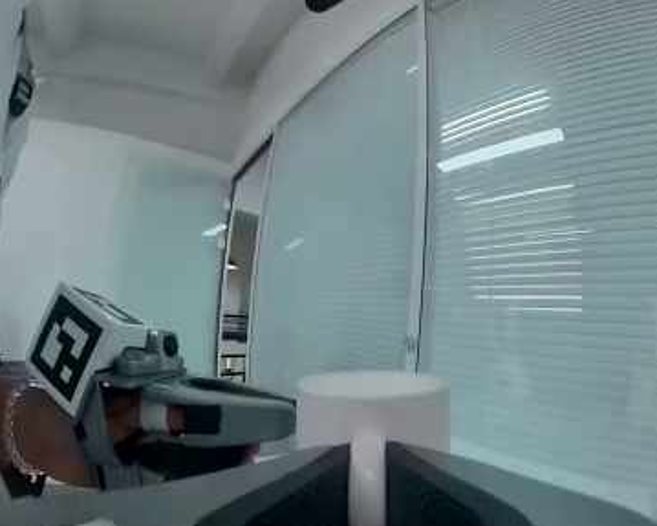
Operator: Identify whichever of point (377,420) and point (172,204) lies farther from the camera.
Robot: Point (172,204).
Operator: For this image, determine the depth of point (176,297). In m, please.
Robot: 2.64m.
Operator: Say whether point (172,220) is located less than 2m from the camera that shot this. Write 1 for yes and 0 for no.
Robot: 0
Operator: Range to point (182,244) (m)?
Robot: 2.73m.
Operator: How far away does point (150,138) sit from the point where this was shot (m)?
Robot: 2.72m.
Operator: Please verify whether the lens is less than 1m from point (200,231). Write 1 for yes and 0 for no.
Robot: 0
